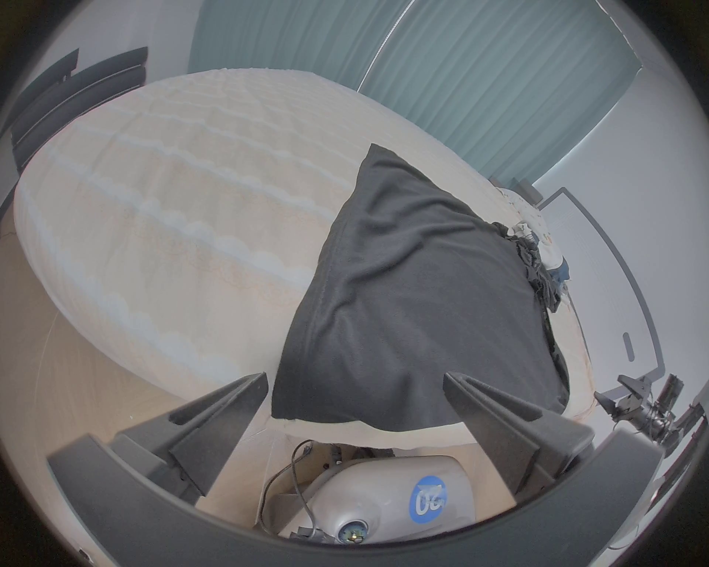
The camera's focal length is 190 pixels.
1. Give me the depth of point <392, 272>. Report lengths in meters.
0.170
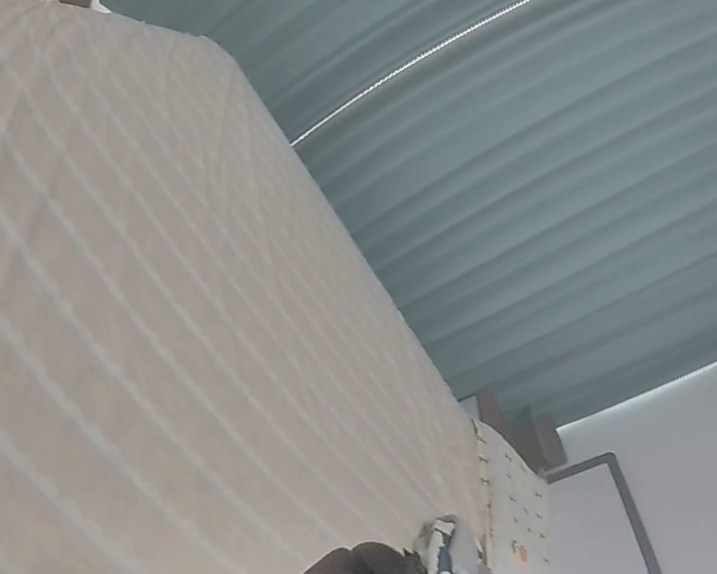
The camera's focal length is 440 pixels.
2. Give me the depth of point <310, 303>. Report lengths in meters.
0.937
